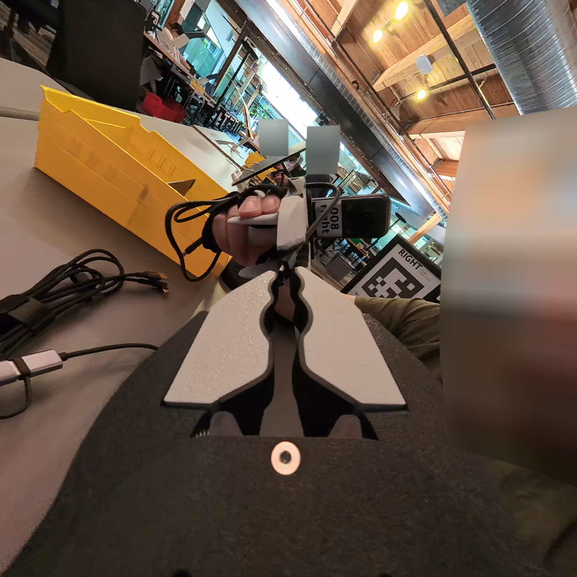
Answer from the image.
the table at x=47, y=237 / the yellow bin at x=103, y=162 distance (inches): 4.9
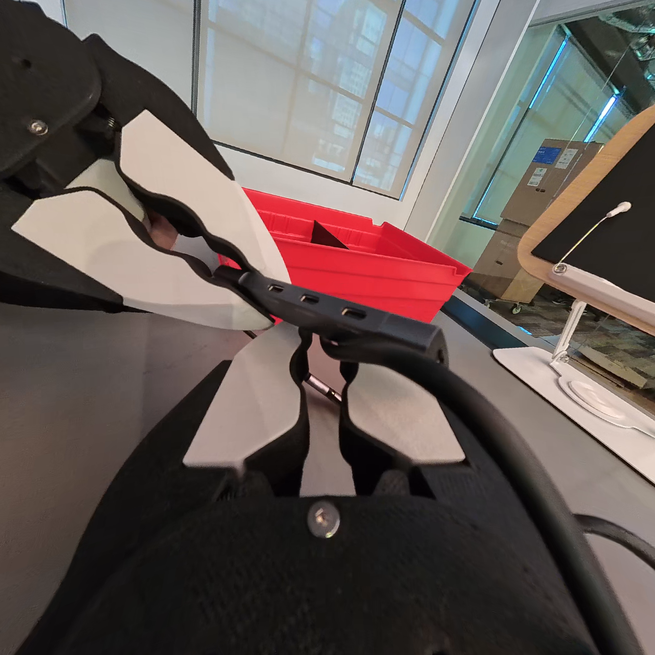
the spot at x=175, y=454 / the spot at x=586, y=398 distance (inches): 18.4
